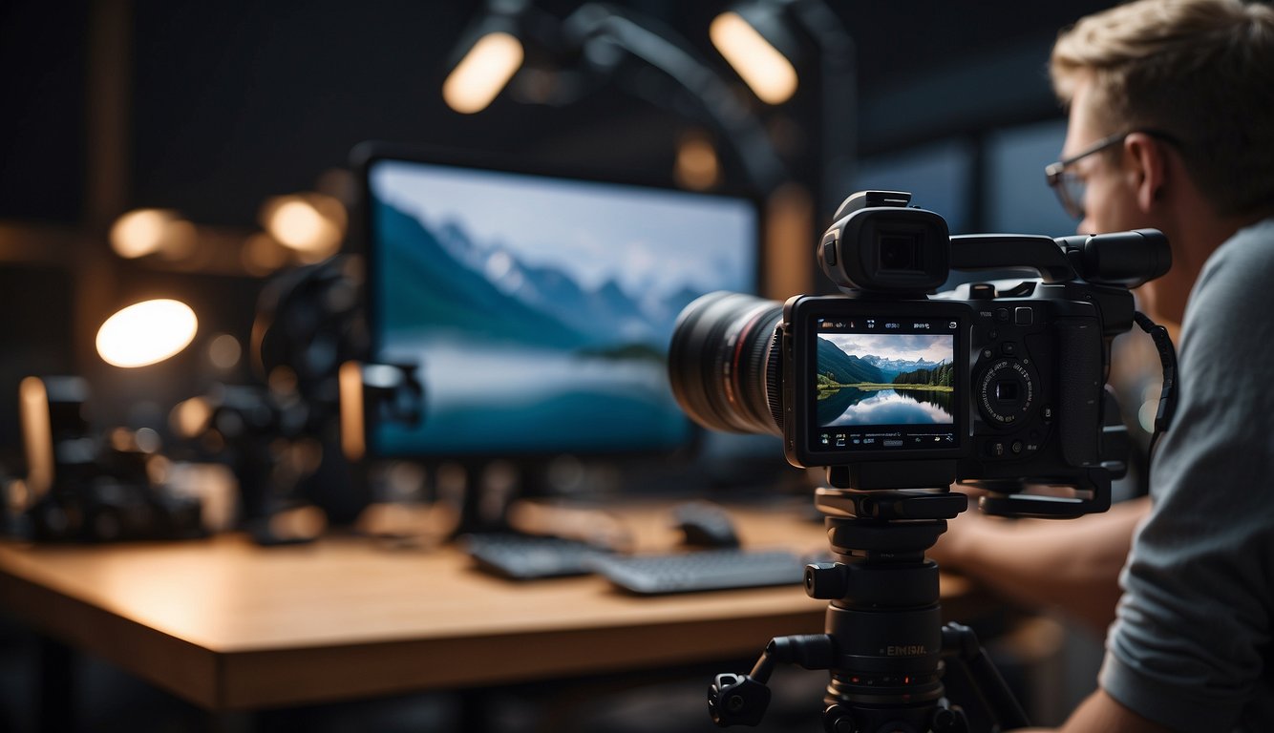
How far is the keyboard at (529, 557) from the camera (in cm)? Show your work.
Edge pixels: (464, 551), (612, 551)
Real span ≈ 17.0 cm
Span in pixels = 612 - 464 = 148 px
Focal length ≈ 1060 px
Distance = focal length * real span / span in pixels = 1060 * 17.0 / 148 = 121.8 cm
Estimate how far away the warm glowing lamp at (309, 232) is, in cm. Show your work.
Edge pixels: (261, 224), (347, 224)
Real span ≈ 31.1 cm
Span in pixels = 347 - 261 = 86 px
Distance = focal length * real span / span in pixels = 1060 * 31.1 / 86 = 383.3 cm
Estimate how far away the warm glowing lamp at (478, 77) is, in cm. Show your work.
Edge pixels: (514, 36), (453, 109)
Real span ≈ 17.2 cm
Span in pixels = sqrt((514 - 453)^2 + (109 - 36)^2) = 95 px
Distance = focal length * real span / span in pixels = 1060 * 17.2 / 95 = 191.9 cm
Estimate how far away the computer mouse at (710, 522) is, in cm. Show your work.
Edge pixels: (673, 526), (735, 526)
Real span ≈ 8.2 cm
Span in pixels = 735 - 673 = 62 px
Distance = focal length * real span / span in pixels = 1060 * 8.2 / 62 = 140.2 cm
